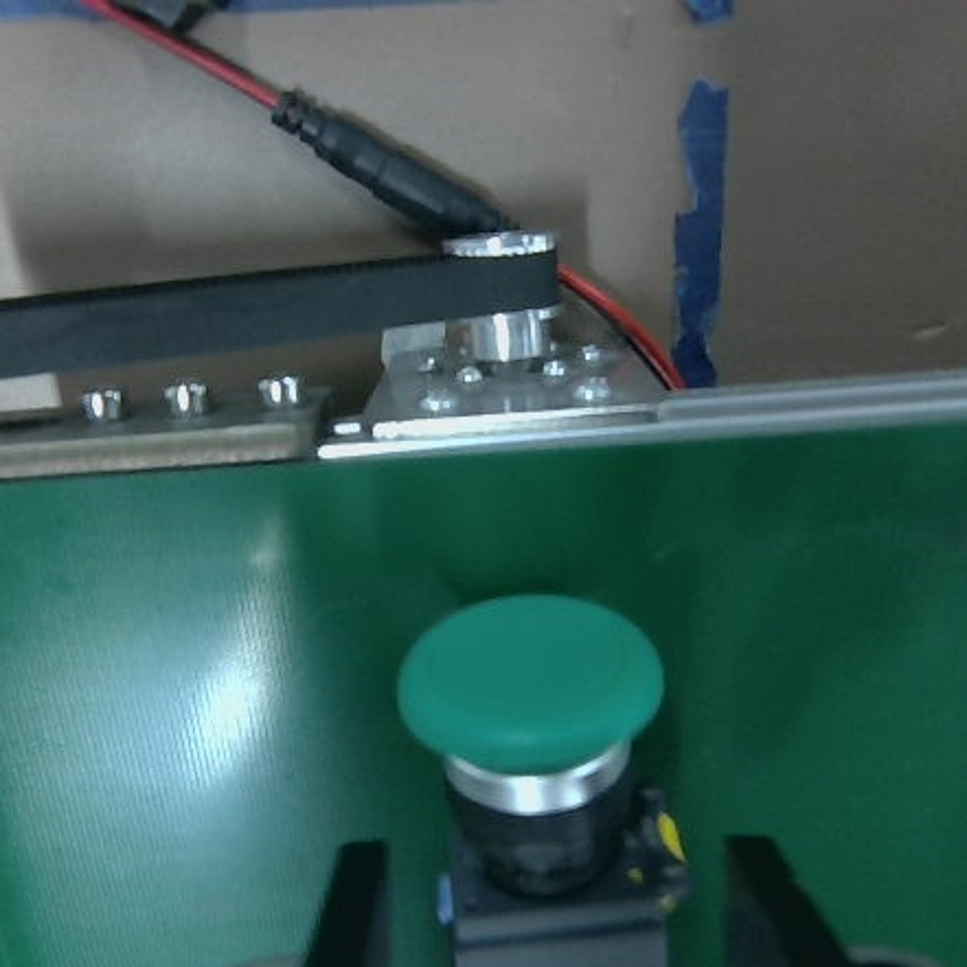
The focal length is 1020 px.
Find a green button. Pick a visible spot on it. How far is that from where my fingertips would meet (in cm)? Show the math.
Where the fingertips would meet: at (551, 895), depth ≈ 16.0 cm
Green button: at (522, 685), depth ≈ 14.4 cm
Ahead = object depth - fingertip depth = 14.4 - 16.0 = -1.6 cm
Right of the fingertips ≈ -0.5 cm
Down from the fingertips ≈ -3.5 cm
Total distance = √(ahead² + right² + down²) = √((-1.6)² + (-0.5)² + (-3.5)²) = 3.9 cm
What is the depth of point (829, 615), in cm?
16.4
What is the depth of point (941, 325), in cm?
22.3
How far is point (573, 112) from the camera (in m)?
0.207
